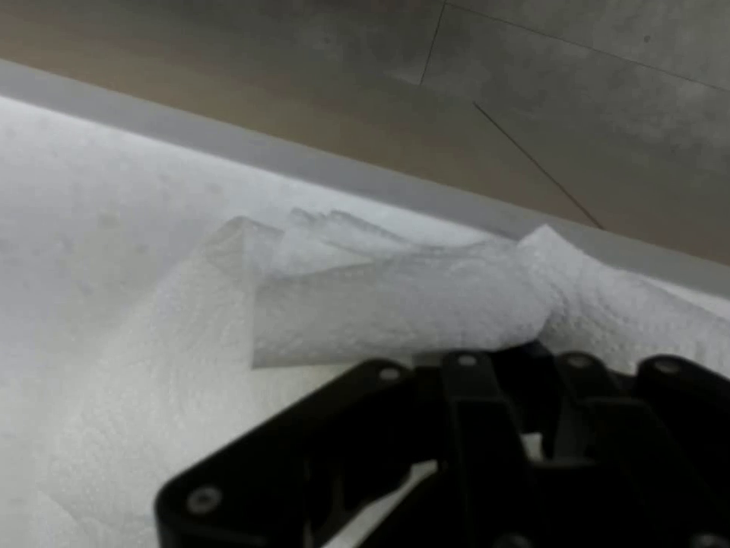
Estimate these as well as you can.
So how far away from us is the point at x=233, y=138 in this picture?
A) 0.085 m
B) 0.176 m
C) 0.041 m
B
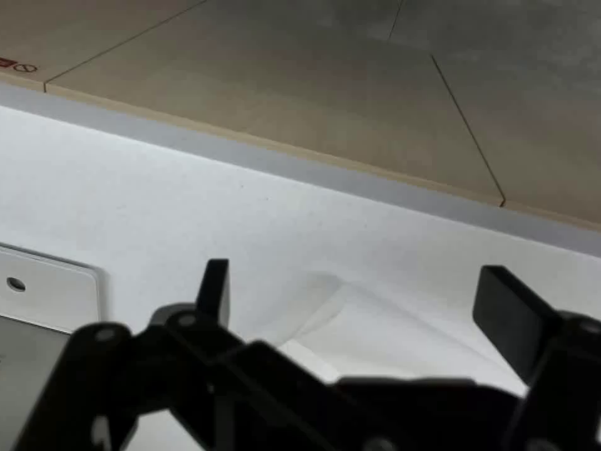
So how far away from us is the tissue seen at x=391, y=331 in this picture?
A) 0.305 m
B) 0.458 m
B
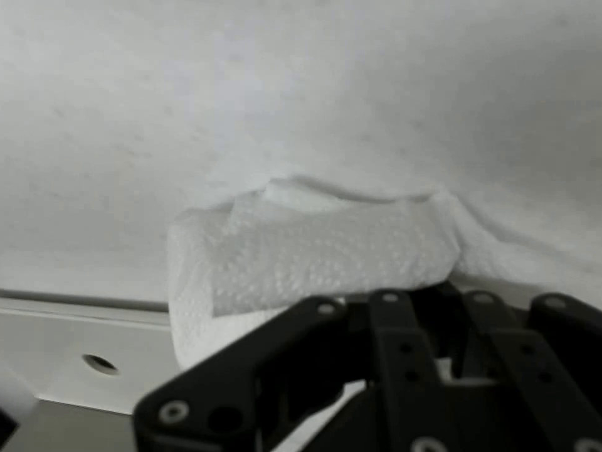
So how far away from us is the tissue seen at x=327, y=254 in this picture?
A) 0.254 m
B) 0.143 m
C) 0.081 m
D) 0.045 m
B
